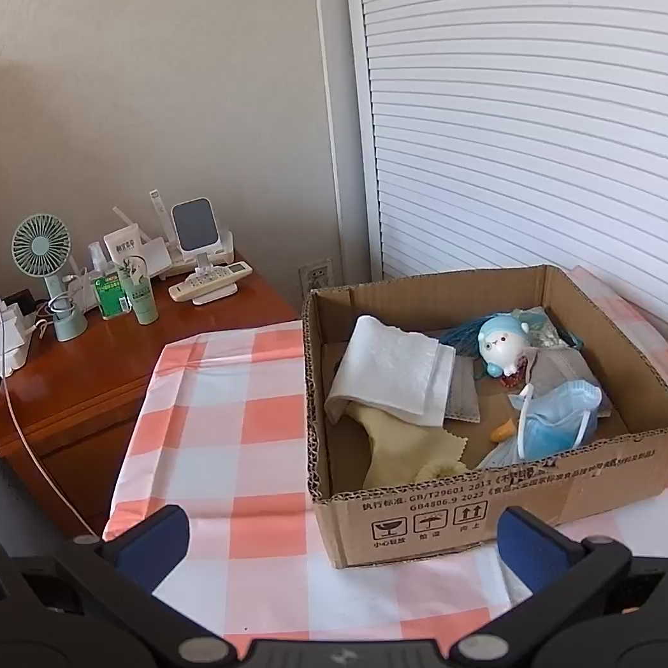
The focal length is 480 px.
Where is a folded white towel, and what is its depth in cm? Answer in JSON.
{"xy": [394, 371], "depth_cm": 36.7}
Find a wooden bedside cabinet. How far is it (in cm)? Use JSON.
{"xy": [94, 365], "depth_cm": 61.5}
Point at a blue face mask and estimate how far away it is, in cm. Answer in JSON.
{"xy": [556, 419], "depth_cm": 27.4}
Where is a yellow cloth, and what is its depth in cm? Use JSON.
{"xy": [406, 448], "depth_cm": 31.7}
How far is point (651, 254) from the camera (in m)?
0.465
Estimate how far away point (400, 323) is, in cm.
46.4
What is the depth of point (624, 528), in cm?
28.5
